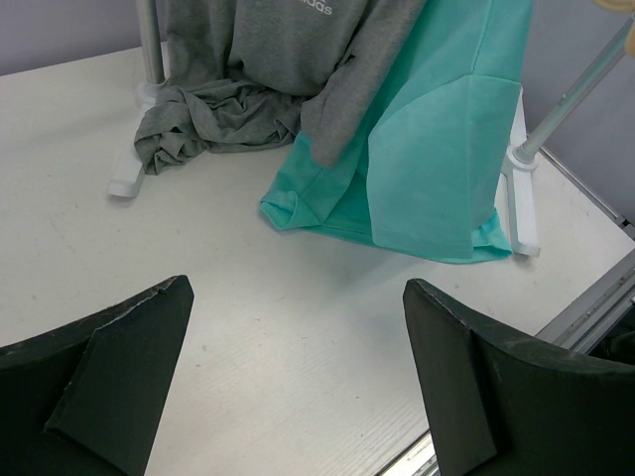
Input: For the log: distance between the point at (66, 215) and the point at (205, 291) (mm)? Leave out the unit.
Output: 196
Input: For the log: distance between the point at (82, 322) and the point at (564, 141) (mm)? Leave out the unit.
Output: 834
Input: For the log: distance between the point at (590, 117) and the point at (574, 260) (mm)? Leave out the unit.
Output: 268
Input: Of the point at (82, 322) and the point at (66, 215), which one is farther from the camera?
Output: point at (66, 215)
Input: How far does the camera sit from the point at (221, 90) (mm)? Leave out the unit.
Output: 558
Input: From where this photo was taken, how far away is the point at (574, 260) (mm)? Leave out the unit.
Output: 581
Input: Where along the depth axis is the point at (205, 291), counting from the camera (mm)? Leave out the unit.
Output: 457
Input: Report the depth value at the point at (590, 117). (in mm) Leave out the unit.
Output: 662
